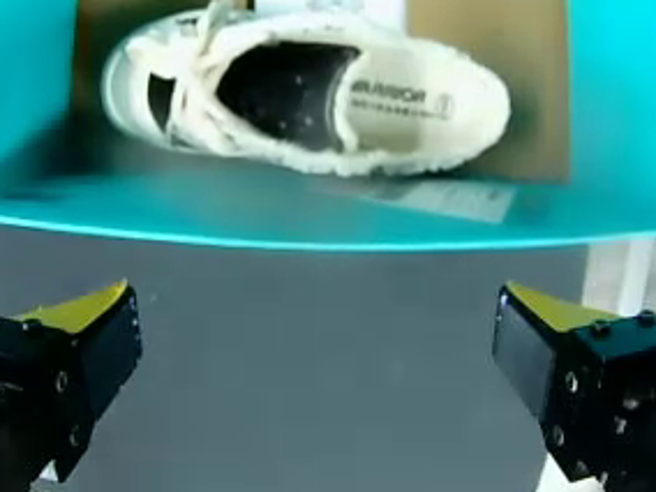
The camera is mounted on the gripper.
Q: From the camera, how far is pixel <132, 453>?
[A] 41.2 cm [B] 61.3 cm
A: A
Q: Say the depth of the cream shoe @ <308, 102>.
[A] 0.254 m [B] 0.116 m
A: A
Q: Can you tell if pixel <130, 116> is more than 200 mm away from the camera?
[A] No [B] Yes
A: B
